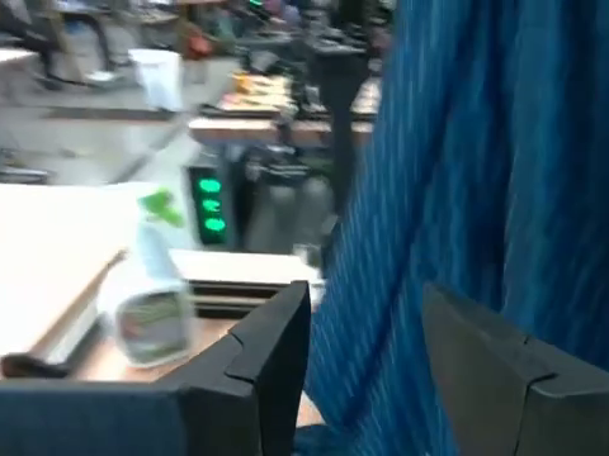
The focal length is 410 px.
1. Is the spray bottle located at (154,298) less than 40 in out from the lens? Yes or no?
yes
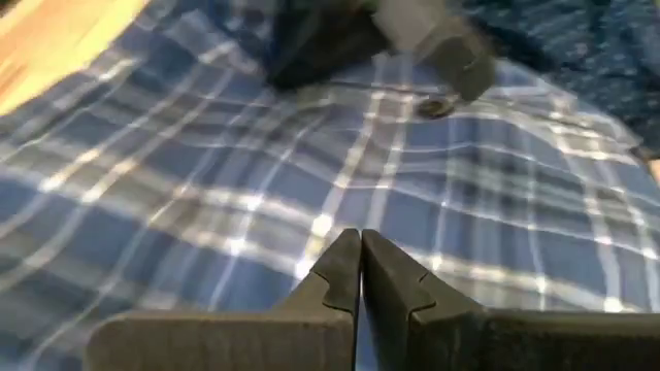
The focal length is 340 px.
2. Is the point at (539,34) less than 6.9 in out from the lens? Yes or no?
no
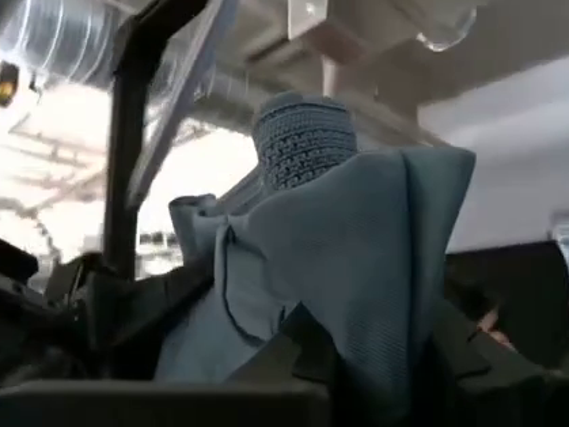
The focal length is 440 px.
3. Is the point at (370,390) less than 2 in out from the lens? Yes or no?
no
